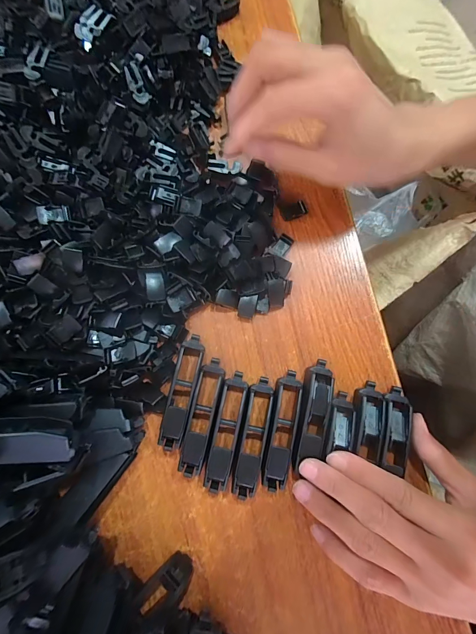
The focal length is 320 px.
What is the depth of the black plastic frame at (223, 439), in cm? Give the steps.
Opposite edges: (238, 372), (213, 493)
True span ~ 8.3 cm
Apparent span = sqrt((238 - 213)**2 + (493 - 372)**2) = 124 px
Distance = focal length * true span / apparent span = 320 * 8.3 / 124 = 21.4 cm
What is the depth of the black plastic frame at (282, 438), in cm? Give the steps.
Opposite edges: (292, 371), (272, 491)
True span ~ 8.2 cm
Apparent span = sqrt((292 - 272)**2 + (491 - 371)**2) = 122 px
Distance = focal length * true span / apparent span = 320 * 8.2 / 122 = 21.5 cm
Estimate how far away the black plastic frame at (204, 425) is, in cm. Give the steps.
Opposite edges: (216, 359), (187, 477)
True span ~ 8.2 cm
Apparent span = sqrt((216 - 187)**2 + (477 - 359)**2) = 122 px
Distance = focal length * true span / apparent span = 320 * 8.2 / 122 = 21.5 cm
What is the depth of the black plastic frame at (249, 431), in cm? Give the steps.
Opposite edges: (264, 378), (242, 499)
True span ~ 8.3 cm
Apparent span = sqrt((264 - 242)**2 + (499 - 378)**2) = 123 px
Distance = focal length * true span / apparent span = 320 * 8.3 / 123 = 21.6 cm
